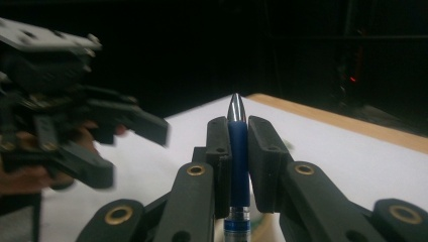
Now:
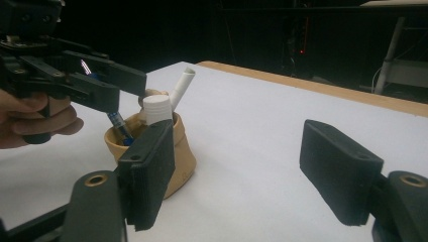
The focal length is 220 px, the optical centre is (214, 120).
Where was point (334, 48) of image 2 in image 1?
[394, 78]
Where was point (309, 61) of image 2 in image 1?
[362, 89]
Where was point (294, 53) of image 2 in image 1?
[344, 81]
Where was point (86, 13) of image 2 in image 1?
[141, 44]
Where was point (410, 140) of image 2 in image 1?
out of view
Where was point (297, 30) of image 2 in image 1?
[348, 57]
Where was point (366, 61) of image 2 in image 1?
out of view
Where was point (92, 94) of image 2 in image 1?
moved
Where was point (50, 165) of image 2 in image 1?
hidden
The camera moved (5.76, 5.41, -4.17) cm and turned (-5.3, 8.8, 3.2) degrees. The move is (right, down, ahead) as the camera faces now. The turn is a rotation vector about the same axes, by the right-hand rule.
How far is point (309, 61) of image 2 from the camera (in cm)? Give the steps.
In image 1: (362, 89)
Lens distortion: small
Without the rotation = (362, 89) rotated by (5.3, -8.8, -3.2) degrees = (317, 65)
Parallax in x = 317 - 309 = 8 px, too small to triangulate
Estimated depth: about 207.5 cm
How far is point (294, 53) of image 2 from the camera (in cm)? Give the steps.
In image 1: (344, 81)
Lens distortion: small
Without the rotation = (344, 81) rotated by (5.3, -8.8, -3.2) degrees = (301, 57)
Parallax in x = 301 - 294 = 7 px, too small to triangulate
Estimated depth: about 196.9 cm
